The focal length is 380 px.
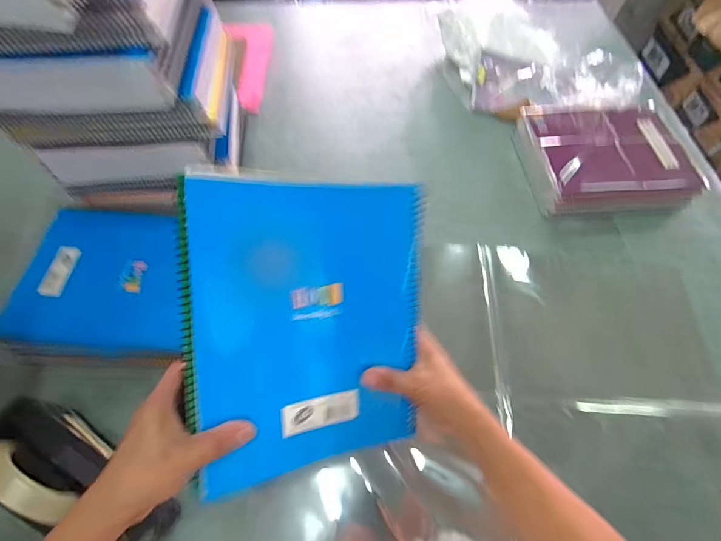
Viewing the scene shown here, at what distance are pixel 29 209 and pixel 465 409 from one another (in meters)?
0.770

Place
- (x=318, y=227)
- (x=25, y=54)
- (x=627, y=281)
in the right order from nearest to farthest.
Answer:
(x=318, y=227)
(x=25, y=54)
(x=627, y=281)

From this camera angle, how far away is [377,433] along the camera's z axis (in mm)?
373

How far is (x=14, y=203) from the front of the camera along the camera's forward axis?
2.162 feet

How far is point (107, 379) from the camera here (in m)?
0.536

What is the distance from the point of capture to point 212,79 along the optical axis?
503 mm

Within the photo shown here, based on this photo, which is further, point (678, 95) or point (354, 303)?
point (678, 95)

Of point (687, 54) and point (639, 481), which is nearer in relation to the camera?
point (639, 481)

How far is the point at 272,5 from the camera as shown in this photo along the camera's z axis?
3.606ft

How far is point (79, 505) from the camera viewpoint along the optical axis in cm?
26.9

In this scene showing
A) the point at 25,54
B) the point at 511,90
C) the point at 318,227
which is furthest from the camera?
the point at 511,90

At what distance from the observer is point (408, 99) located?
81.0cm

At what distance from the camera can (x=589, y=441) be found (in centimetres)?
48.6

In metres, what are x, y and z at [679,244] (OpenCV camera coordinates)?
(0.524, -0.042, 0.625)

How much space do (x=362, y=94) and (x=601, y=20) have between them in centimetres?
75.3

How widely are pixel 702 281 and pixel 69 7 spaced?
862 mm

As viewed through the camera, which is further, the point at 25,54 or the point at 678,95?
the point at 678,95

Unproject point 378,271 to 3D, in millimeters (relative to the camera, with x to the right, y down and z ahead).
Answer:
(17, 1, 353)

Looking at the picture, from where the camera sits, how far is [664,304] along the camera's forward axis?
593mm

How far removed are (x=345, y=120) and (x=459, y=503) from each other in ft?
2.211

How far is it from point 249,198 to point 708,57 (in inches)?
92.95

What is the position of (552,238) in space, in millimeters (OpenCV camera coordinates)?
(325, -54, 643)

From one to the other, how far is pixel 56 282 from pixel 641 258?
0.885m
